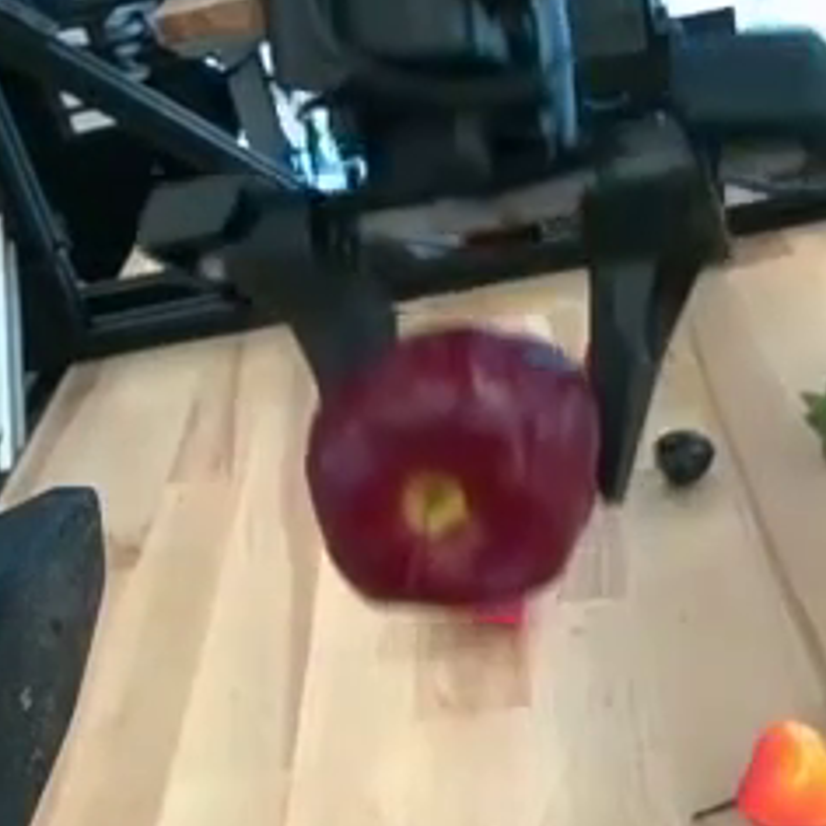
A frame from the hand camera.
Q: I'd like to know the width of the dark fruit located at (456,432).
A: Probably around 6 centimeters.
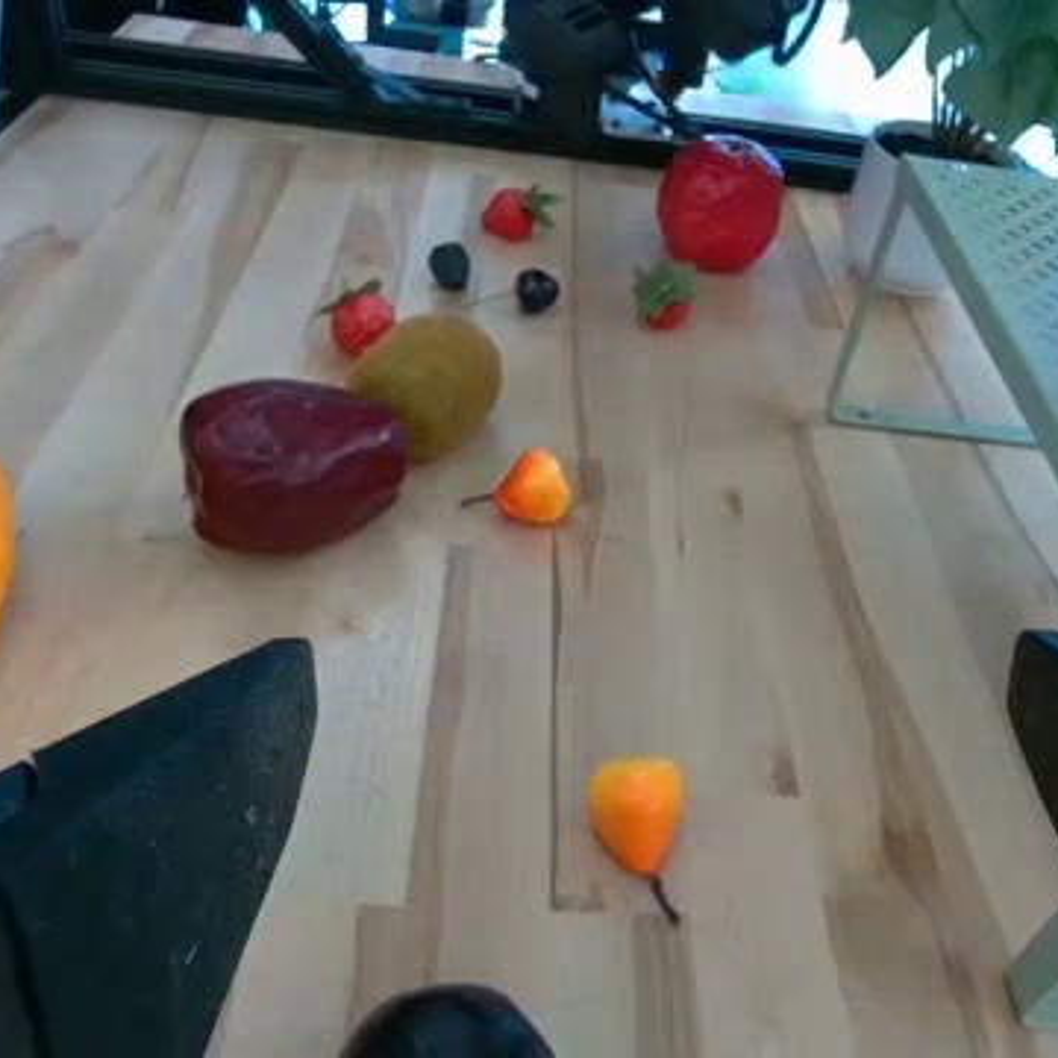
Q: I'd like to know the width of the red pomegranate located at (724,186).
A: Probably around 8 centimeters.
